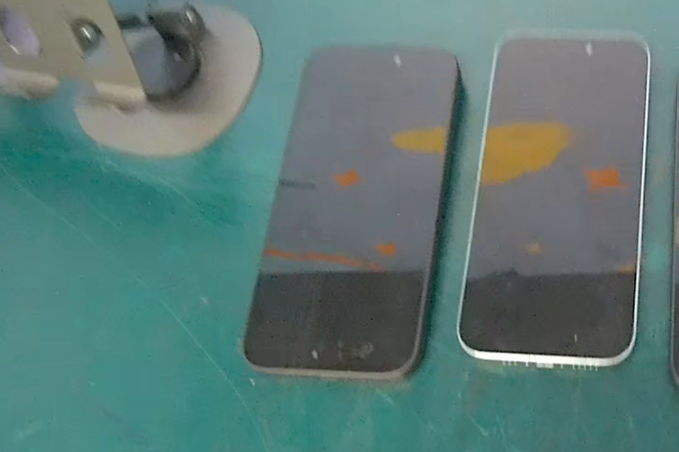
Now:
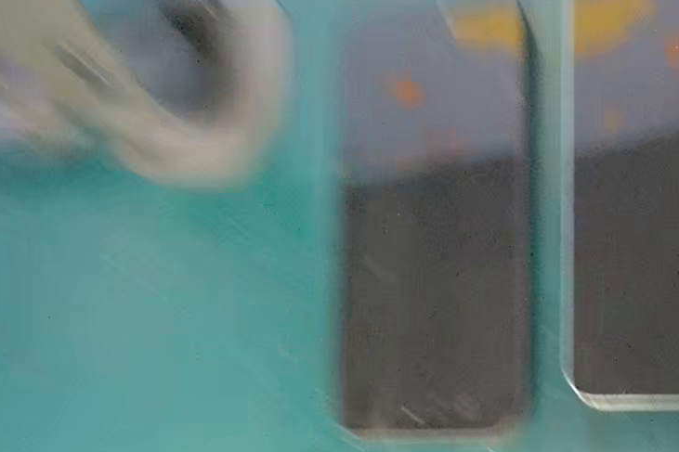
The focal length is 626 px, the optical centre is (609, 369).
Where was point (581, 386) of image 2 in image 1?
[468, 343]
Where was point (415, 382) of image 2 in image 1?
[323, 331]
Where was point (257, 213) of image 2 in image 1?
[204, 187]
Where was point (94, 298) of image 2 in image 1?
[28, 240]
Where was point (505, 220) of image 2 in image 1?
[421, 211]
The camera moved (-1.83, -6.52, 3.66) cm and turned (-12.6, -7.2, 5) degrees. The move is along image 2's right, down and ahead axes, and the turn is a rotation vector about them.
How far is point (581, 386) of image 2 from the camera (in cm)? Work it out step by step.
Match in image 1: (468, 343)
Lens distortion: small
With the camera's turn undone = (468, 343) rotated by (12.6, 7.2, -5) degrees = (538, 213)
Disparity in y = 213 - 386 = -173 px
Pixels from centre = 213 - 369 = -156 px
Depth = (focal length × move down - pixels from centre × move ahead) / disparity = (626 × (-6.52) - (-156) × 3.66) / (-173) = (-4081.52 - (-570.96)) / (-173) = -3510.56 / (-173) = 20.3 cm
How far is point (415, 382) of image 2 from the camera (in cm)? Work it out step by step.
Match in image 1: (323, 331)
Lens distortion: small
With the camera's turn undone = (323, 331) rotated by (12.6, 7.2, -5) degrees = (398, 216)
Disparity in y = 216 - 382 = -166 px
Pixels from centre = 216 - 369 = -153 px
Depth = (focal length × move down - pixels from centre × move ahead) / disparity = (626 × (-6.52) - (-153) × 3.66) / (-166) = (-4081.52 - (-559.98)) / (-166) = -3521.54 / (-166) = 21.2 cm
